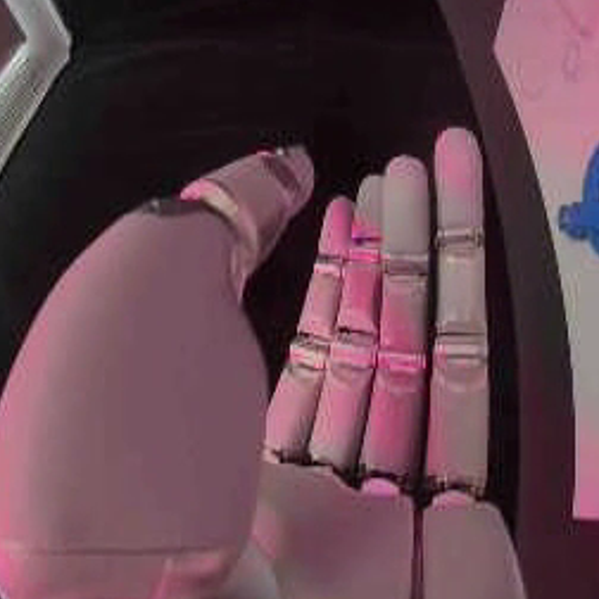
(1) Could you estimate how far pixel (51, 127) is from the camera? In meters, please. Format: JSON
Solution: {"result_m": 0.921}
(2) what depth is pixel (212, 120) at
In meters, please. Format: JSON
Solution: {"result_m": 0.785}
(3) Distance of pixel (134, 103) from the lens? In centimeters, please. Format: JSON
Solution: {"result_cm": 87.3}
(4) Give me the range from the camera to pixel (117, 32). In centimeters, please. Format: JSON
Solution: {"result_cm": 108.2}
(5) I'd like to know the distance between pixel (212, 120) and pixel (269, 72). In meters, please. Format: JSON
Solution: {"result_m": 0.201}
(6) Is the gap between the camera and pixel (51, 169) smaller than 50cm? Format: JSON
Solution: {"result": false}
